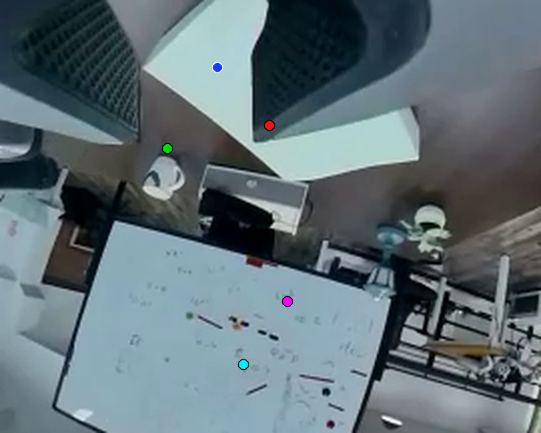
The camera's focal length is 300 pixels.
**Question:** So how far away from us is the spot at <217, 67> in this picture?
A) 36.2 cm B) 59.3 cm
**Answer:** A

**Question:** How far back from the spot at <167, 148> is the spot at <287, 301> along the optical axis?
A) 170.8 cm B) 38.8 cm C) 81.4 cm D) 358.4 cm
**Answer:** B

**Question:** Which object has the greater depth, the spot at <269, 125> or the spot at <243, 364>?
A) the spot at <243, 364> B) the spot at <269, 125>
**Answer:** A

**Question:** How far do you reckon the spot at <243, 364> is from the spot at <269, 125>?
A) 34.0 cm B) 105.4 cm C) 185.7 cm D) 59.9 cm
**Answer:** B

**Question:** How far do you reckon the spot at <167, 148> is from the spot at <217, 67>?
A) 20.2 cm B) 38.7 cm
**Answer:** B

